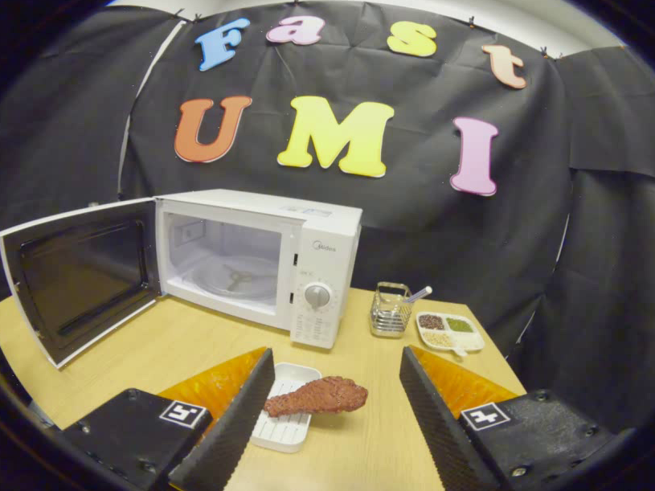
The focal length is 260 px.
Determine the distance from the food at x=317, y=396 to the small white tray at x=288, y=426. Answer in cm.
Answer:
~6.9 cm
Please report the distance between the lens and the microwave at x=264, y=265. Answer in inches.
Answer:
~28.4 in
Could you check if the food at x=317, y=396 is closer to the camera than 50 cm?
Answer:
Yes
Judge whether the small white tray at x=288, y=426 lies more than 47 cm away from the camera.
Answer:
No
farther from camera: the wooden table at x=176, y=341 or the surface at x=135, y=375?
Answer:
The wooden table at x=176, y=341
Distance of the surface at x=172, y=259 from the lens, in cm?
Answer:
~53.3 cm
